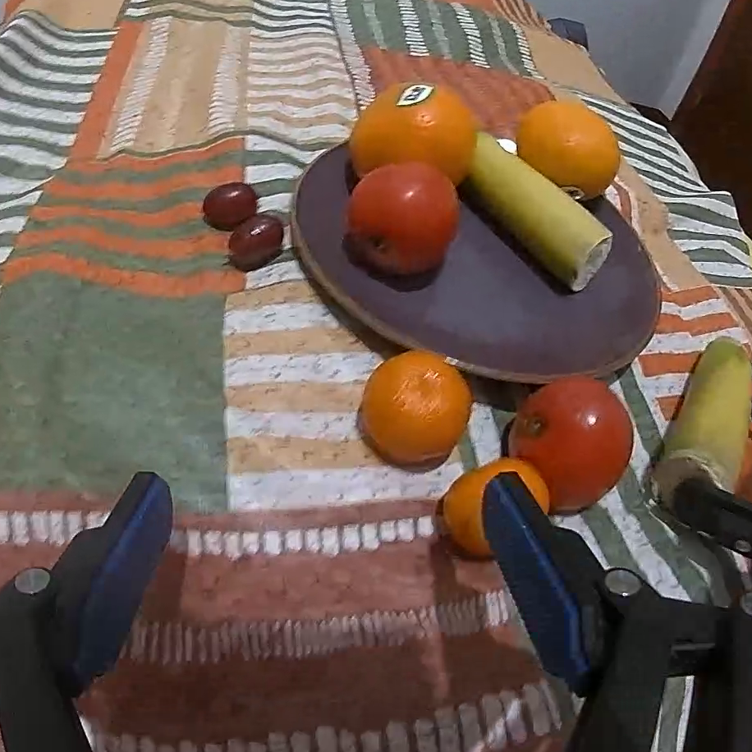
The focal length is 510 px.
To grasp the red tomato, the gripper must open about 1.9 inches.
From the lens, the striped patchwork cloth is about 7.0 inches away.
The z-distance from the camera to the red tomato is 7.8 inches.
Measured in 3D, the distance from the striped patchwork cloth near (82, 351) to the dark purple plate near (532, 302) is 7.8 inches.
